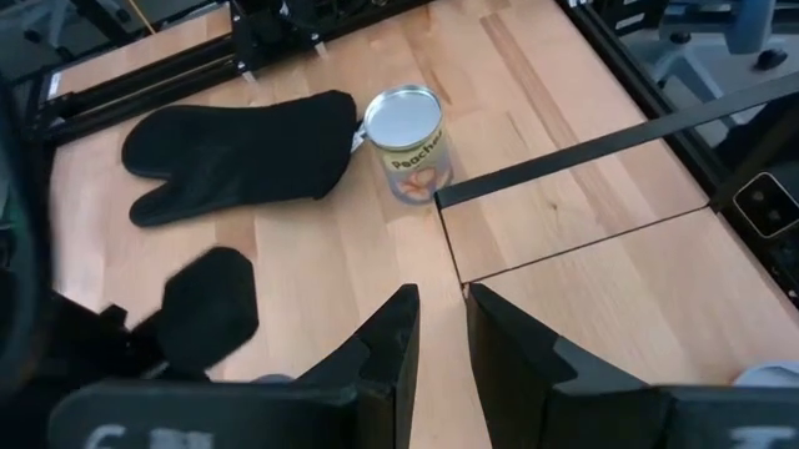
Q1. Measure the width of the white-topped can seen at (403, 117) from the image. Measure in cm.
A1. 6.1 centimetres

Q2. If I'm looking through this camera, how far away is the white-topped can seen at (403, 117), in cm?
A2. 34.5 centimetres

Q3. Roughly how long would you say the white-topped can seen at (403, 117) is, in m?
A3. 0.110 metres

